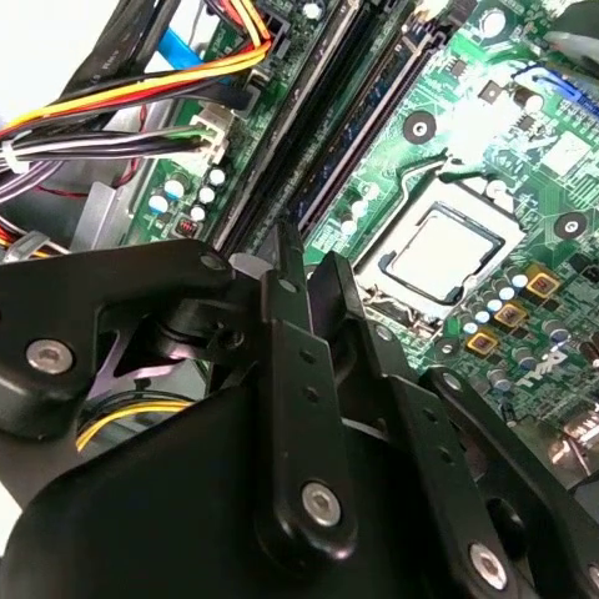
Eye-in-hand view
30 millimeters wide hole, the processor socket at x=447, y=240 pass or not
No.
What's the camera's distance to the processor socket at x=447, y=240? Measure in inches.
7.9
